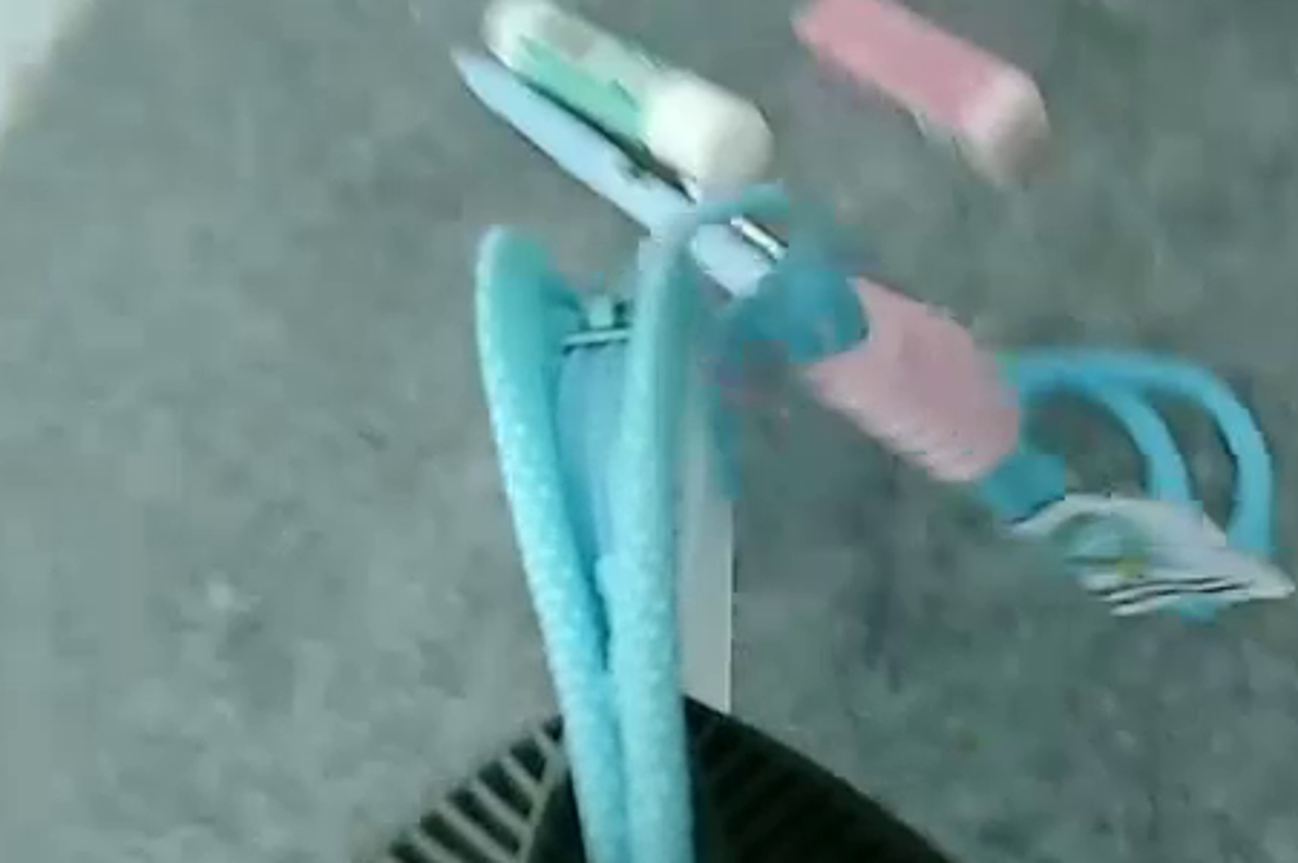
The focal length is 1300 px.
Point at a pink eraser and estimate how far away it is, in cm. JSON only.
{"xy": [962, 90], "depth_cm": 25.4}
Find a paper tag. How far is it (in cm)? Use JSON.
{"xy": [1187, 559], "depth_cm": 20.6}
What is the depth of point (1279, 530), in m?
0.205
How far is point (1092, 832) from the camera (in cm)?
20.3
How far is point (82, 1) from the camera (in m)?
0.423
